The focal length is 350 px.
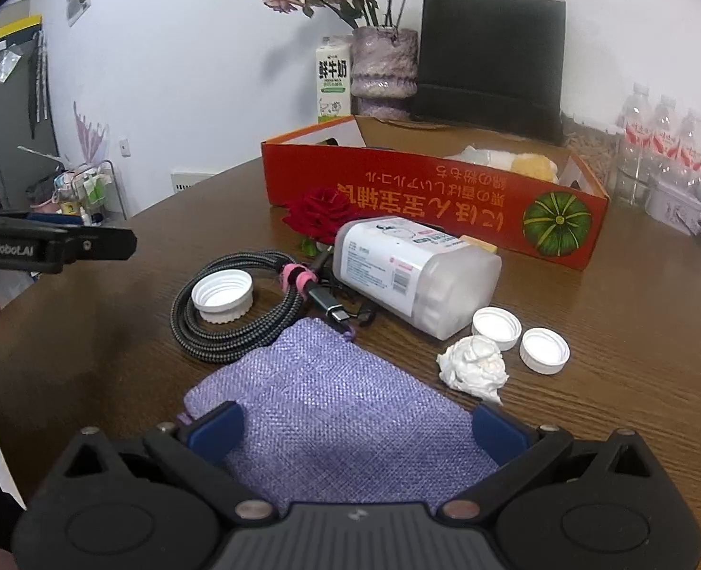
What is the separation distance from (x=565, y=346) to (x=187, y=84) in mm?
1256

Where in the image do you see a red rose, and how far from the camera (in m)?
(322,213), 0.254 m

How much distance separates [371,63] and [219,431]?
65.4cm

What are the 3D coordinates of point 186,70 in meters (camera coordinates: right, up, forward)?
(-0.545, 0.733, 0.928)

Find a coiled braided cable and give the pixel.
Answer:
(247, 339)

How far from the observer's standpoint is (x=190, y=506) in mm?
49

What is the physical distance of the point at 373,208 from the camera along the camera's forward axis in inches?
12.76

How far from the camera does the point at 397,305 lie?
0.186 meters

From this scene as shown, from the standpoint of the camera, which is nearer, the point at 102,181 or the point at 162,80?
the point at 162,80

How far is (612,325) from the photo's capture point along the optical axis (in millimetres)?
203

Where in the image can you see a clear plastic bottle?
[415, 276]

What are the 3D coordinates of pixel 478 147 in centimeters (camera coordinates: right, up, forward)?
(17.6, 19.7, 44.7)

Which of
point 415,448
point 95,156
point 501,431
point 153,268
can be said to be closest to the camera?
point 501,431

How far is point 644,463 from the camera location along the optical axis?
0.180 feet

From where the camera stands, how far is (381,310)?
218 mm

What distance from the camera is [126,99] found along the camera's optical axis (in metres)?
1.141

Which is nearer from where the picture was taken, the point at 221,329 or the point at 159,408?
the point at 159,408

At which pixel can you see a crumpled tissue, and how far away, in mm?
(472, 367), 156 mm

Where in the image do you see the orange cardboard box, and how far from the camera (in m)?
[434,193], 0.289 m

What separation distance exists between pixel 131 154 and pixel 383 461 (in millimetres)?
1692

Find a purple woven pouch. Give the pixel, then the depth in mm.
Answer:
(330, 416), 148 mm

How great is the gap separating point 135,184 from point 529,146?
63.68 inches

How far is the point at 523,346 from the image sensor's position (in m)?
0.178
